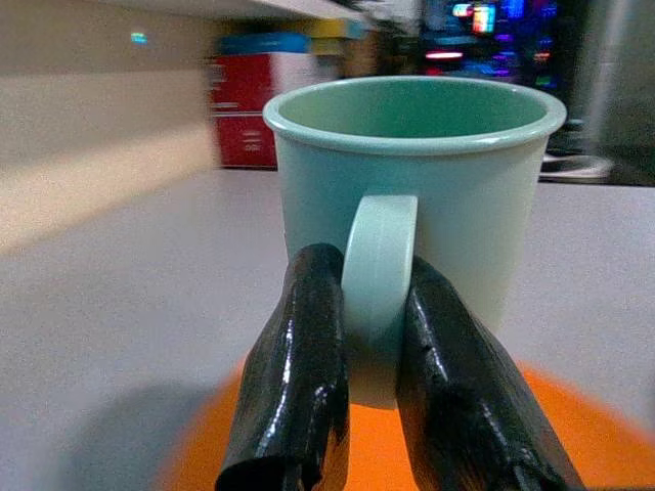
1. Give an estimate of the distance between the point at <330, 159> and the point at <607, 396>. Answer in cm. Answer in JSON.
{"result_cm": 22.8}
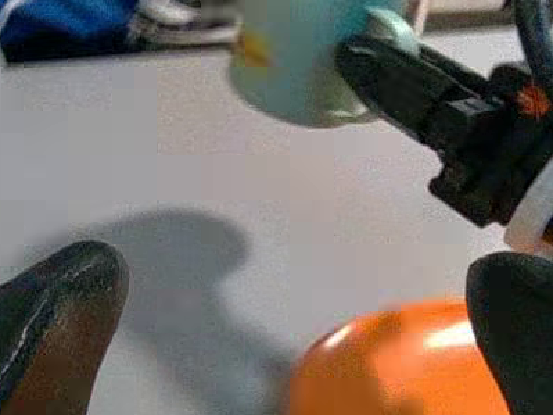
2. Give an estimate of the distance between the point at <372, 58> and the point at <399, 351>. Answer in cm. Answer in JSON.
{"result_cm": 13.7}
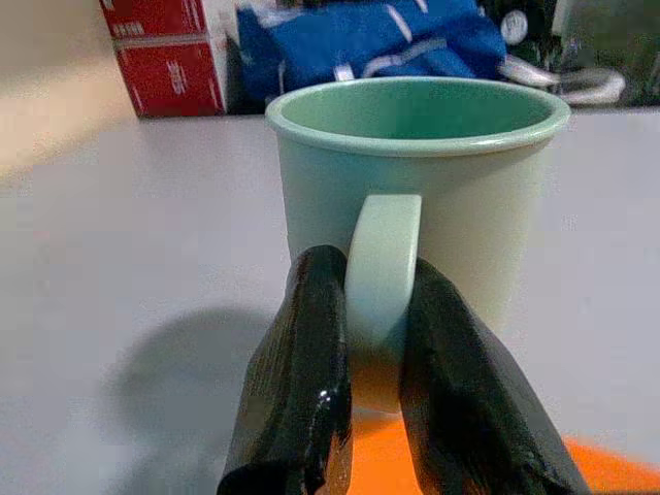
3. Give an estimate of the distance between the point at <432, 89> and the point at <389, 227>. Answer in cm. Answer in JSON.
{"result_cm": 9.7}
